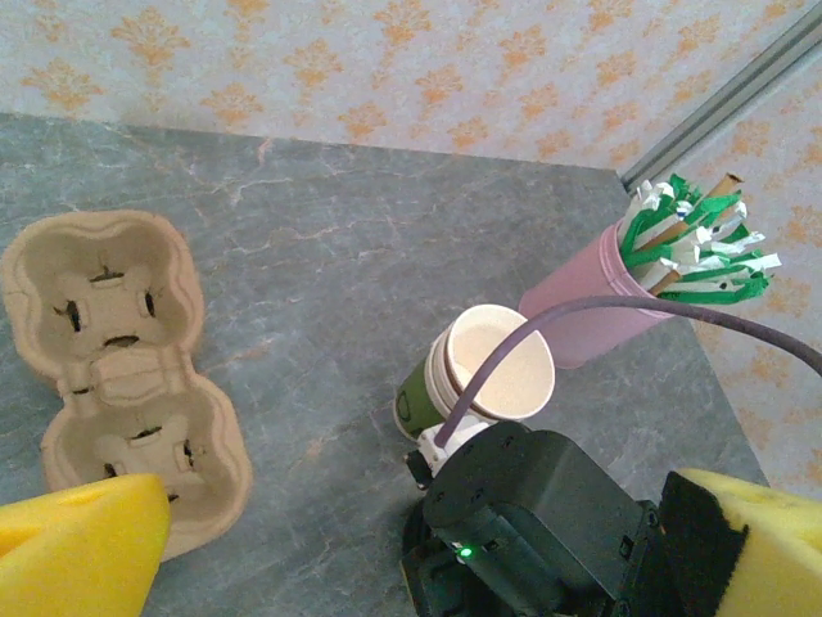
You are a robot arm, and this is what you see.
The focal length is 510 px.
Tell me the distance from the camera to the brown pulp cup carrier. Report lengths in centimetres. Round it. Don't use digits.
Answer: thirty-four centimetres
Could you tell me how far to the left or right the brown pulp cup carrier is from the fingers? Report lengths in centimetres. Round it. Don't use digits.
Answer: left twenty-one centimetres
